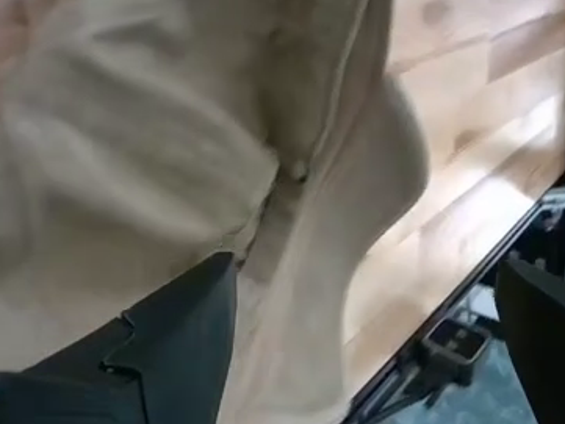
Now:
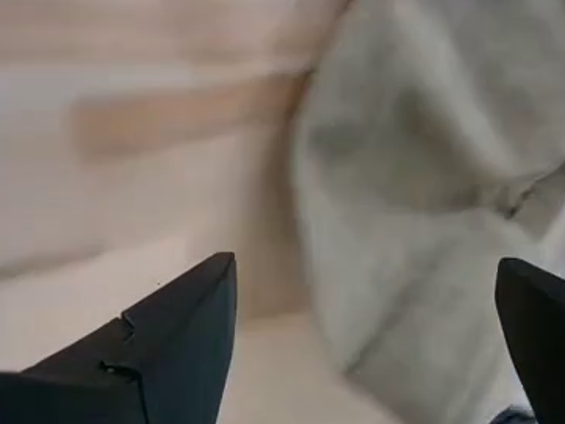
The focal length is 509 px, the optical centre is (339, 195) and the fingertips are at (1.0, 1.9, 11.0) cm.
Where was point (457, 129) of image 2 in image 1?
[130, 211]
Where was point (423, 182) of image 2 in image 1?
[121, 264]
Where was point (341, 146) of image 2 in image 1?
[3, 257]
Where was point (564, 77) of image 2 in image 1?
[224, 145]
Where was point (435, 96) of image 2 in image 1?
[88, 190]
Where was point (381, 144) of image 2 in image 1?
[50, 244]
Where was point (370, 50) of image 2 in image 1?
[0, 166]
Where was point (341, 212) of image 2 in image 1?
[30, 314]
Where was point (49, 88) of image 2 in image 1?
out of view
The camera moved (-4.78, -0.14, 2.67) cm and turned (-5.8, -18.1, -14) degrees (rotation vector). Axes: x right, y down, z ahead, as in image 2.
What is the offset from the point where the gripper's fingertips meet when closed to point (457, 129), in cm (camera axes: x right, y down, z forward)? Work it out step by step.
In image 1: (130, 211)
Lens distortion: small
With the camera's turn undone = (130, 211) rotated by (5.8, 18.1, 14) degrees = (308, 131)
Disparity in x = 308 − 457 = -149 px
Pixels from centre = 308 − 339 = -31 px
Depth = (focal length × move right − pixels from centre × move ahead) / disparity = (509 × (-4.78) − (-31) × 2.67) / (-149) = (-2433.02 − (-82.77)) / (-149) = -2350.25 / (-149) = 15.8 cm
Right of the camera = (x − centre x) × depth / focal length = (457 − 339) × 15.8 / 509 = 3.7 cm
Down from the camera = (y − centre y) × depth / focal length = (129 − 195) × 15.8 / 509 = -2.0 cm
From the fingertips = (right, down, depth) − fingertips = (3.7, -2.0, 15.8) − (1.0, 1.9, 11.0) = (2.7, -3.9, 4.8) cm
Between the fingers? no
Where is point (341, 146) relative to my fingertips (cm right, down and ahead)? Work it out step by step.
In image 1: (3, 257)
Lens distortion: small
With the camera's turn undone = (3, 257) rotated by (5.8, 18.1, 14) degrees = (200, 147)
Disparity in x = 200 − 341 = -141 px
Pixels from centre = 200 − 339 = -139 px
Depth = (focal length × move right − pixels from centre × move ahead) / disparity = (509 × (-4.78) − (-139) × 2.67) / (-141) = (-2433.02 − (-371.13)) / (-141) = -2061.89 / (-141) = 14.6 cm
Right of the camera = (x − centre x) × depth / focal length = (341 − 339) × 14.6 / 509 = 0.1 cm
Down from the camera = (y − centre y) × depth / focal length = (146 − 195) × 14.6 / 509 = -1.4 cm
From the fingertips = (right, down, depth) − fingertips = (0.1, -1.4, 14.6) − (1.0, 1.9, 11.0) = (-0.9, -3.3, 3.6) cm
Between the fingers? no
